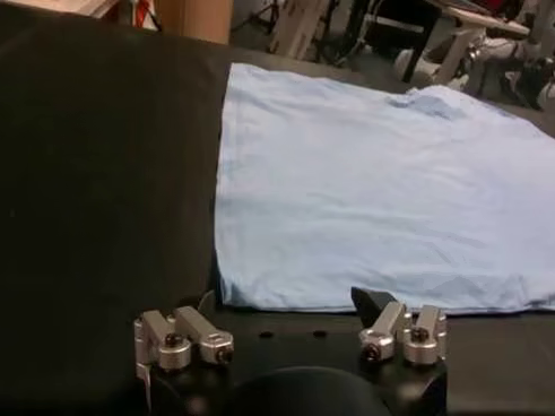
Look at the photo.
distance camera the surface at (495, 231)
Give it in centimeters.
It's about 39.0 cm away.
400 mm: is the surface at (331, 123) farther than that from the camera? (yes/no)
yes
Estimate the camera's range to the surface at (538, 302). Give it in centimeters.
About 33.0 cm.
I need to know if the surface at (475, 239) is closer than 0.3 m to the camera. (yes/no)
no
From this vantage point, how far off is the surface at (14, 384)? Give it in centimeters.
Its depth is about 19.2 cm.
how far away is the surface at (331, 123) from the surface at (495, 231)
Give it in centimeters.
That's roughly 22.9 cm.
